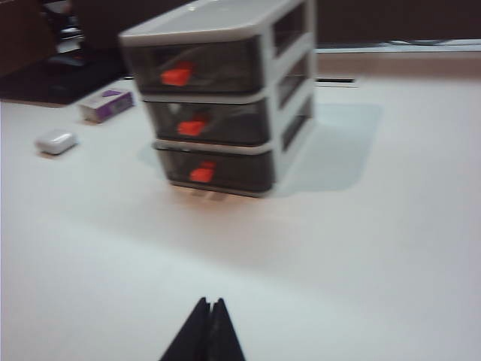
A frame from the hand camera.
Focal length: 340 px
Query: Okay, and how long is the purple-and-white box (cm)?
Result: 8.7 centimeters
